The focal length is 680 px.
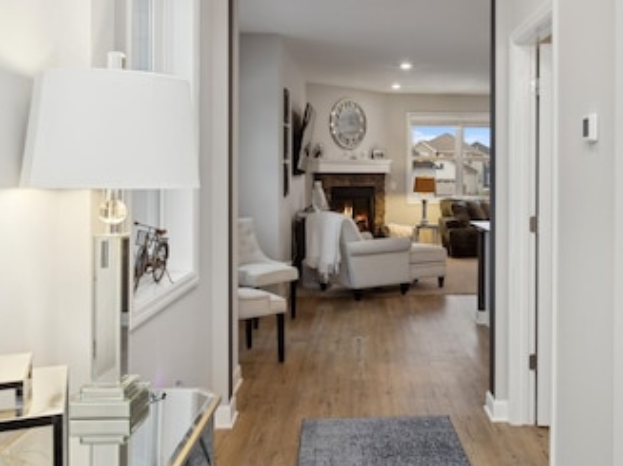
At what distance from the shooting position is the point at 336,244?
7144 mm

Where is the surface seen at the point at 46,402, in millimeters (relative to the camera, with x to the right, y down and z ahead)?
(-387, 249, 1107)

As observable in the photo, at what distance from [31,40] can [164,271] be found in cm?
153

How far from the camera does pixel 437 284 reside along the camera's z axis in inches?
316

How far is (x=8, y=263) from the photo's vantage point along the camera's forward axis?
1.64 m

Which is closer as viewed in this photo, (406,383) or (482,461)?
(482,461)

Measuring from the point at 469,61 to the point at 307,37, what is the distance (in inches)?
81.7

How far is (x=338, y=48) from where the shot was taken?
7.16m

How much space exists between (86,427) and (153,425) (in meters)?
0.14

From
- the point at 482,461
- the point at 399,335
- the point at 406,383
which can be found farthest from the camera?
the point at 399,335

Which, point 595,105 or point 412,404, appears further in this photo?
point 412,404

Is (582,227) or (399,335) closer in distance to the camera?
(582,227)

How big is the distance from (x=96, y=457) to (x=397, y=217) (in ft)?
30.3

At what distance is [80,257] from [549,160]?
232 cm

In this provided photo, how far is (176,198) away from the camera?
331 cm

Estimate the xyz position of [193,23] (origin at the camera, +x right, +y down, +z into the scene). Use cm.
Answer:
(-54, -98, 322)

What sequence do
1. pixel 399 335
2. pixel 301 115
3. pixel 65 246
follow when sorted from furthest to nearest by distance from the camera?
pixel 301 115, pixel 399 335, pixel 65 246

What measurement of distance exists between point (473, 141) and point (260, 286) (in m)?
6.09

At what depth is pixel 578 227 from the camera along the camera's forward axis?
8.16 feet

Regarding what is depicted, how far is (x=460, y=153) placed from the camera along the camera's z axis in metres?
10.5

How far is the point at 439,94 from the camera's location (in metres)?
10.3

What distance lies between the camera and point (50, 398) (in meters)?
1.12

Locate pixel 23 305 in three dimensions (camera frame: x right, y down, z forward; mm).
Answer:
(-653, 162, 1712)
